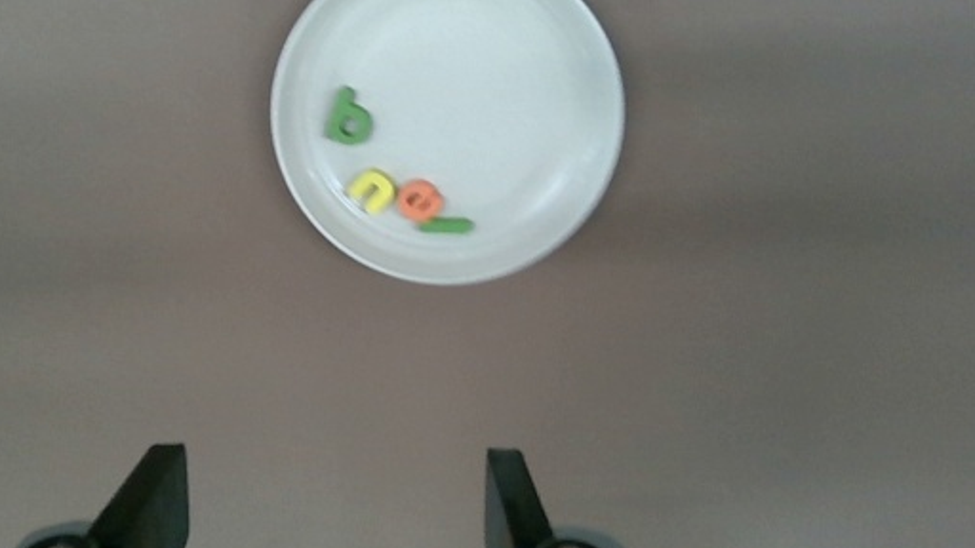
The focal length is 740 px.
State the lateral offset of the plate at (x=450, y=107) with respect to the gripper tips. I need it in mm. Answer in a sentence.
The side offset from the fingertips to the plate works out to 50 mm right.
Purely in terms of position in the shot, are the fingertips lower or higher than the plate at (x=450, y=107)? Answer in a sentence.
In the shot, the fingertips appear lower than the plate at (x=450, y=107).
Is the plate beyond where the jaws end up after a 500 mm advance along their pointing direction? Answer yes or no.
no
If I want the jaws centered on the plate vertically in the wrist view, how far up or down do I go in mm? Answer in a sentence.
The gripper's vertical error to the plate, expressed in its own frame, is 91 mm up.
